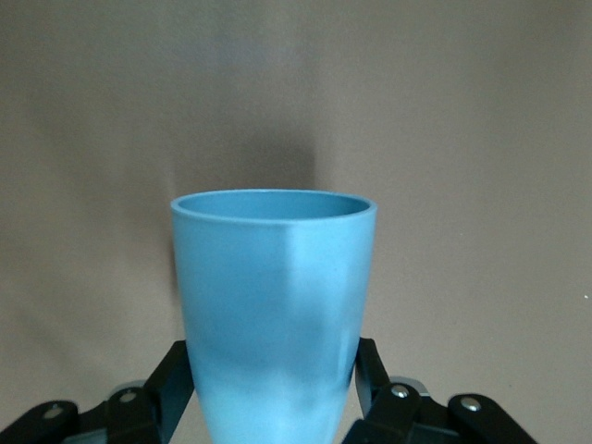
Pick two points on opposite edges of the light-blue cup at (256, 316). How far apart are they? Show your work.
Actual size ~ 6.7 cm
Edge pixels: (183, 316), (362, 316)
Size in the image = 362 - 183 = 179 px
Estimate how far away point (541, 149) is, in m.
0.221
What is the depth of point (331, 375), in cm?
13.0
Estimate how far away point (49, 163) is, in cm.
17.6
